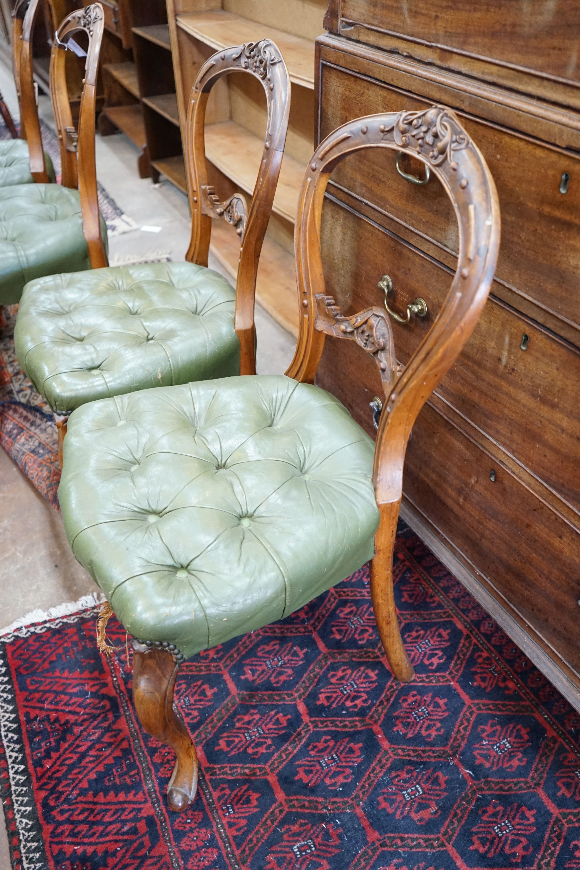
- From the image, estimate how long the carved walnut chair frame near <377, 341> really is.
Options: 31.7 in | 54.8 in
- 31.7 in
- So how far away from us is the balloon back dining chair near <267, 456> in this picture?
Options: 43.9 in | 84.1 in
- 43.9 in
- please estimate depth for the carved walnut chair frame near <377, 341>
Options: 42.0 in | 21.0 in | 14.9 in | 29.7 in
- 42.0 in
